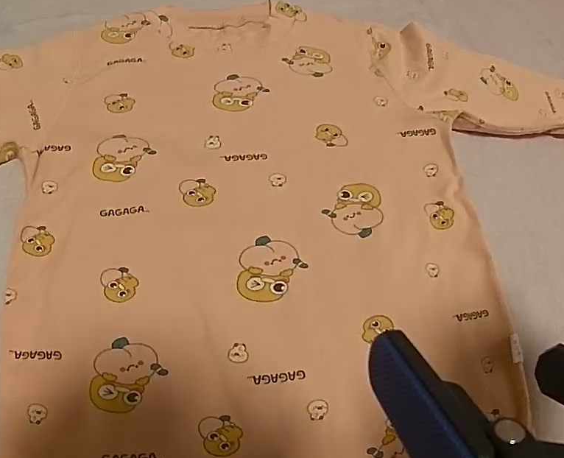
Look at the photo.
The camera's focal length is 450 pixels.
<question>Estimate how far from the lens the small peach long-sleeved shirt at pixel (243, 255) is.
Options: 12.8 centimeters | 61.6 centimeters | 28.0 centimeters</question>
<answer>28.0 centimeters</answer>
<question>How far is the surface at (130, 56) from me, looking through this camera?
Options: 101.1 centimeters | 33.9 centimeters | 58.5 centimeters</question>
<answer>33.9 centimeters</answer>
<question>Judge whether the surface at (266, 425) lies more than 50 centimeters away from the camera.
Options: Yes | No</question>
<answer>No</answer>
<question>Estimate how far from the lens the surface at (429, 301) is.
Options: 28.3 centimeters | 62.1 centimeters</question>
<answer>28.3 centimeters</answer>
<question>Distance, the surface at (108, 395) to the small peach long-sleeved shirt at pixel (243, 255)?
Options: 7.7 centimeters | 11.6 centimeters</question>
<answer>11.6 centimeters</answer>
<question>What's the difference between how far the surface at (353, 350) is and how far the surface at (451, 414) is from the camera?
Options: 28.5 centimeters | 17.8 centimeters</question>
<answer>17.8 centimeters</answer>
<question>Say the depth of the surface at (108, 395).
Options: 226.2 centimeters | 48.4 centimeters | 22.4 centimeters | 104.6 centimeters</question>
<answer>22.4 centimeters</answer>
<question>Quick one: depth of the surface at (73, 288)?
Options: 87.1 centimeters | 46.6 centimeters | 24.9 centimeters | 162.8 centimeters</question>
<answer>24.9 centimeters</answer>
